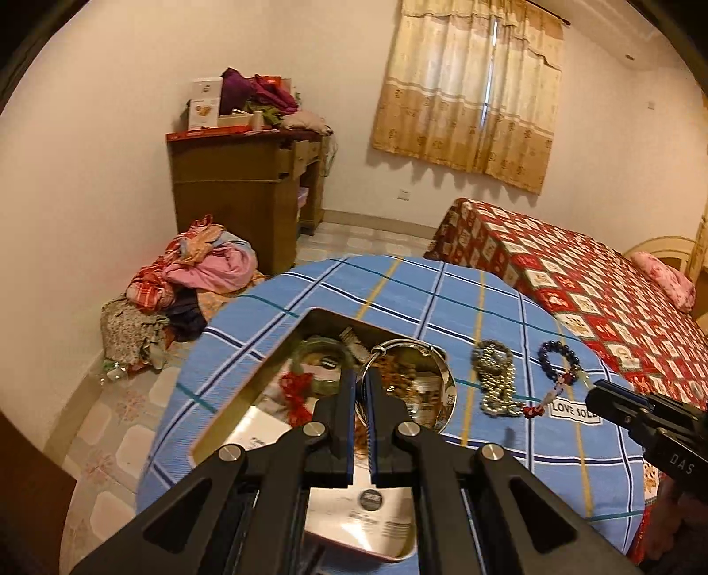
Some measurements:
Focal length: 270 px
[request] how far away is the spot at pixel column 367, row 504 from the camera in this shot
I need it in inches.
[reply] 6.4 in
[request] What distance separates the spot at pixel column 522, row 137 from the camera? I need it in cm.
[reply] 159.3 cm
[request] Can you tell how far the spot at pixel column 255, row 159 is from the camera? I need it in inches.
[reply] 37.8 in
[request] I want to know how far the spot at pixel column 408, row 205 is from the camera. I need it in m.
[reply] 2.171 m
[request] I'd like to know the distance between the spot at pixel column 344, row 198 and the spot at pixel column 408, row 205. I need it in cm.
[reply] 54.5 cm
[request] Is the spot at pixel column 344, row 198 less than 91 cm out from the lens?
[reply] no
